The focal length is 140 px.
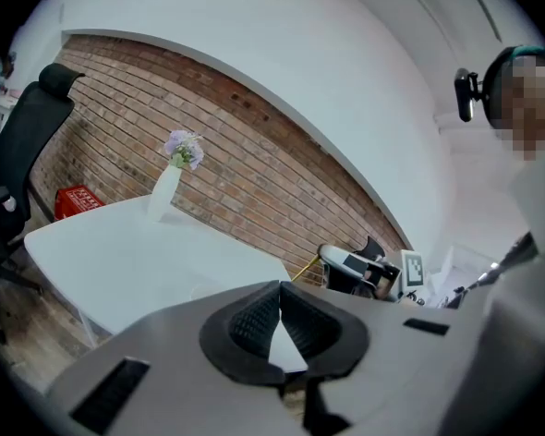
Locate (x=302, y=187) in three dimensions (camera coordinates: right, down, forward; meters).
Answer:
(0.170, -0.176, 0.764)

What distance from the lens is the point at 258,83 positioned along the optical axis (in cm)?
45.2

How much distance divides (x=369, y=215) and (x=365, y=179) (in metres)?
0.403

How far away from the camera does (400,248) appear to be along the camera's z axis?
1.239 m

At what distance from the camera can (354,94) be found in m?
0.525

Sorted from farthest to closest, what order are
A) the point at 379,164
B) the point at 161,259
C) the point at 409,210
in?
the point at 409,210 → the point at 379,164 → the point at 161,259

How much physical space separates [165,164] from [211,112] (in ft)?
1.126

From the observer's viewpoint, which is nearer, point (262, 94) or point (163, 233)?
point (163, 233)

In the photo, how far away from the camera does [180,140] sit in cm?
33.2

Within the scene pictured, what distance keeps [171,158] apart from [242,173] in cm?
34.8

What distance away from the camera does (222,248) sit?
58.8 centimetres

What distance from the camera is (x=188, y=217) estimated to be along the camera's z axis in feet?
2.095

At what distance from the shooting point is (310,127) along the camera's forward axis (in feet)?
1.904

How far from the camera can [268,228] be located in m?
0.784

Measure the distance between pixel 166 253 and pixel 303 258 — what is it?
0.768 meters

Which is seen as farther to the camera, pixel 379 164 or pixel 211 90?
pixel 379 164

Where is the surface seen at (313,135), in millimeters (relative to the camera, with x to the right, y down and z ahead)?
(207, -423, 626)

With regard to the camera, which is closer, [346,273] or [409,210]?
[346,273]

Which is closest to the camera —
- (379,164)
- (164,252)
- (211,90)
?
(164,252)

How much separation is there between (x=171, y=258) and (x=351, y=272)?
445 mm

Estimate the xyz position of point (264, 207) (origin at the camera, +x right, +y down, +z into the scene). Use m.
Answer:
(-0.043, -0.057, 0.745)

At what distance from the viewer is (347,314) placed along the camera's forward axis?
5.8 cm

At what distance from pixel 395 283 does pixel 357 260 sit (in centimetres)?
6.8
